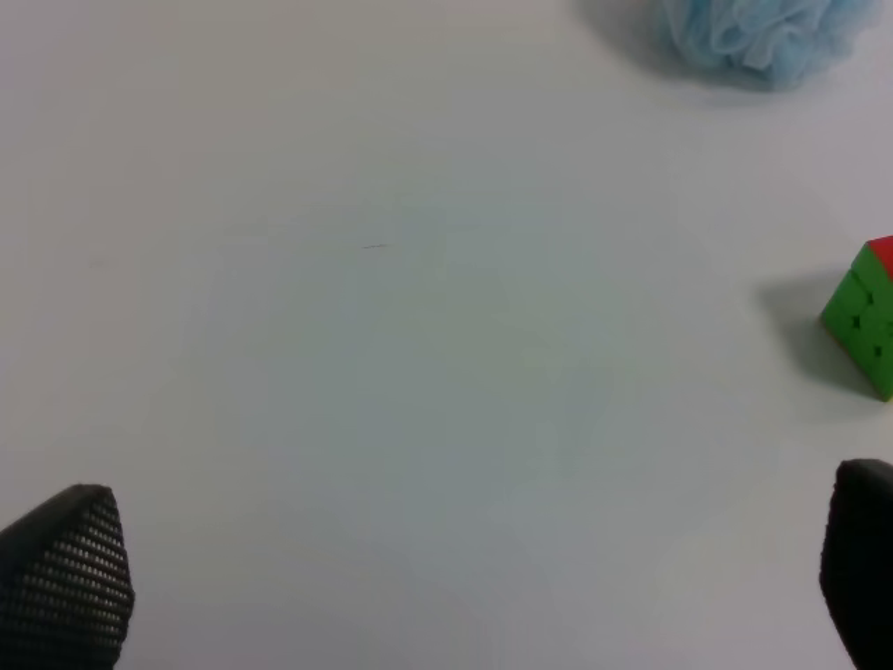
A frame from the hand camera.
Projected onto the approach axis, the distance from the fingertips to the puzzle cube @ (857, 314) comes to 28.1 centimeters.
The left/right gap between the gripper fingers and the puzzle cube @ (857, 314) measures 19.5 centimeters to the right.
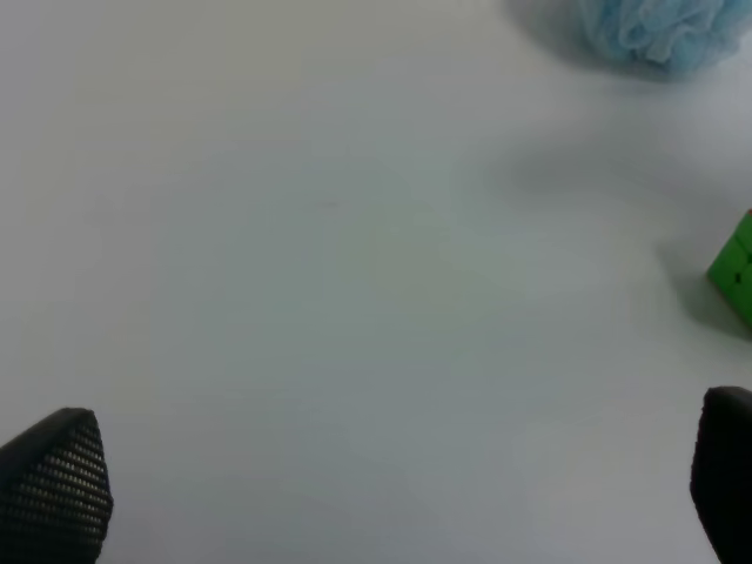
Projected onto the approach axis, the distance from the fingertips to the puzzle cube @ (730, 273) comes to 28.4 centimeters.
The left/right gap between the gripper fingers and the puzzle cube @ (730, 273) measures 20.2 centimeters to the right.
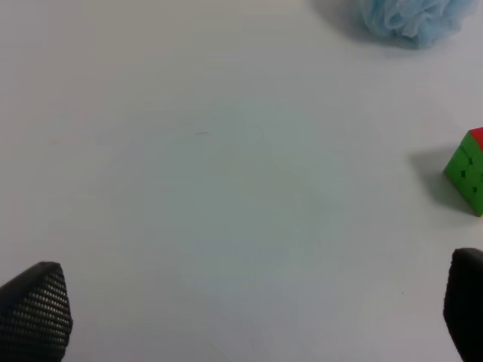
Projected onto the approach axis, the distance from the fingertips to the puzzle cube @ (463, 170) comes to 28.1 centimeters.
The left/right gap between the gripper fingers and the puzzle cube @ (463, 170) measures 19.5 centimeters to the right.
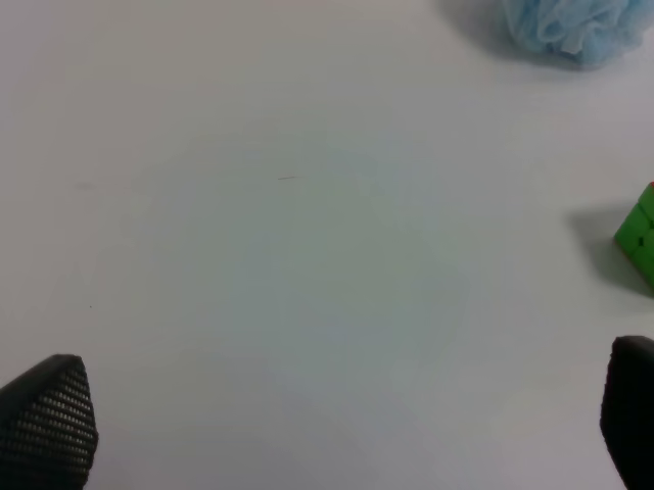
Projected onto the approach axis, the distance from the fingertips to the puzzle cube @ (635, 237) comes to 28.3 centimeters.
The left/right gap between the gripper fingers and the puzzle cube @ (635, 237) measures 20.2 centimeters to the right.
